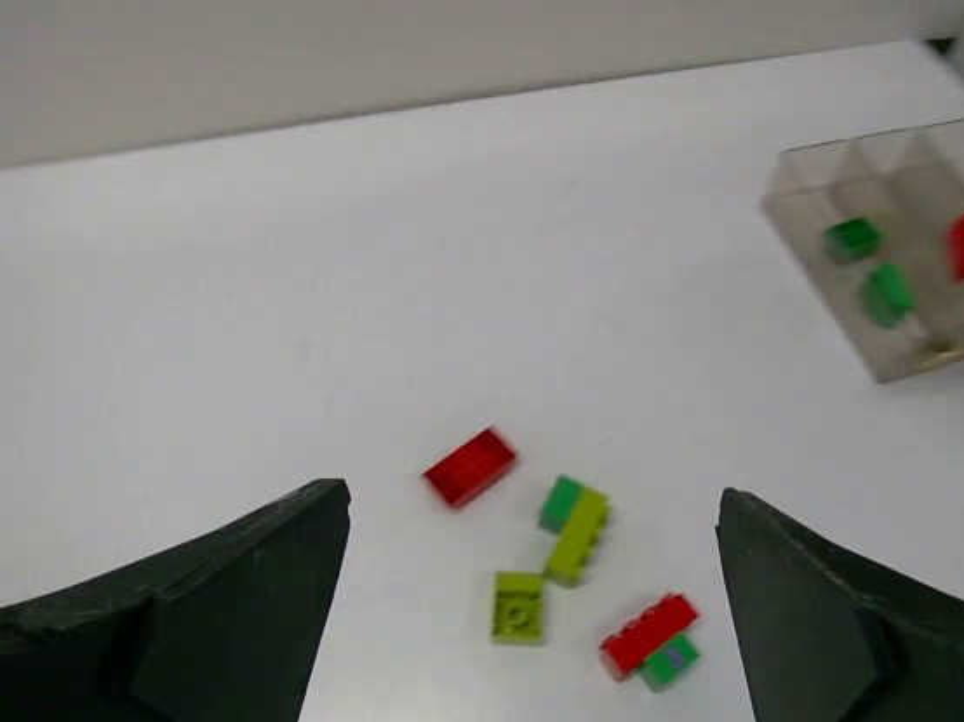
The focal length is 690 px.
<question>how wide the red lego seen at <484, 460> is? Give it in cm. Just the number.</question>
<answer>3.4</answer>
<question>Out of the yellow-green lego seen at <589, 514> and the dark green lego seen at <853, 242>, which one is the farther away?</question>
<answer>dark green lego</answer>
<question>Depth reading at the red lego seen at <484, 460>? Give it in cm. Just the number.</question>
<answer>48.9</answer>
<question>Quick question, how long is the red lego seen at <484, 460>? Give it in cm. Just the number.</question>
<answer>6.0</answer>
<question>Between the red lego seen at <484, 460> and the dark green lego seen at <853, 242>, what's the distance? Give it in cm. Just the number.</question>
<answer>40.1</answer>
